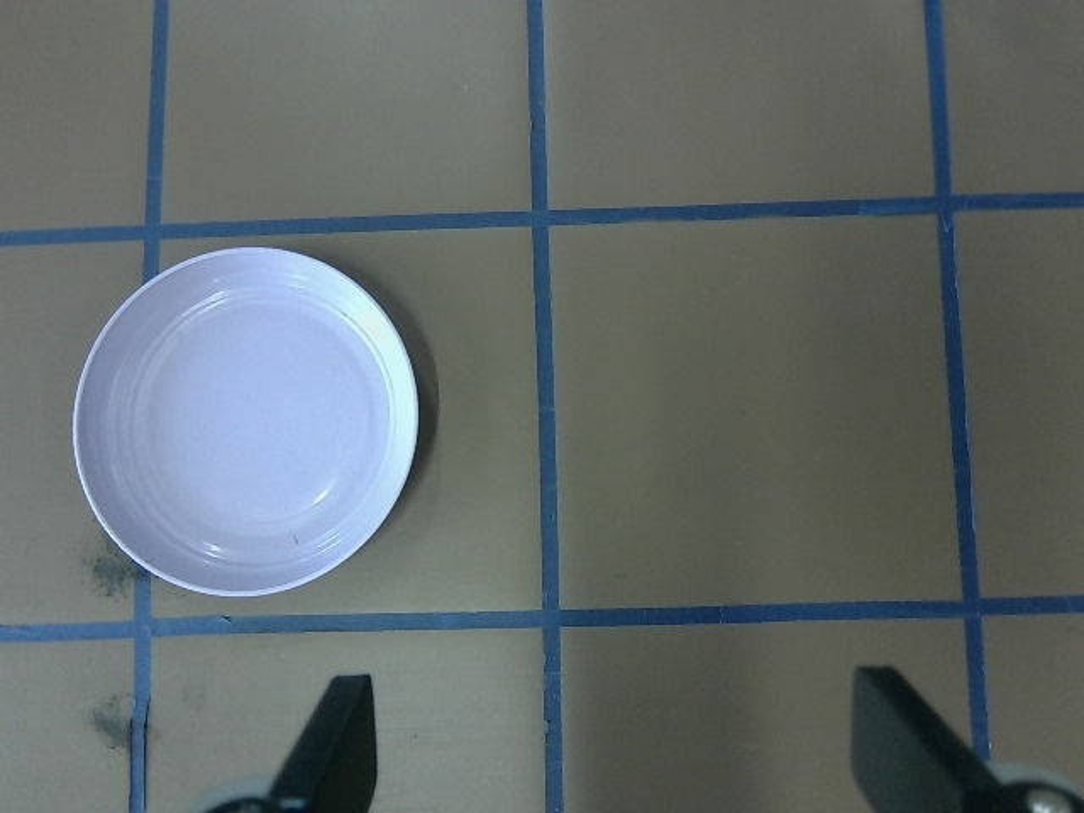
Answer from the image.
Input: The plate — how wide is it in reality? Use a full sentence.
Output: To fit around the plate, the fingers should spread 196 millimetres.
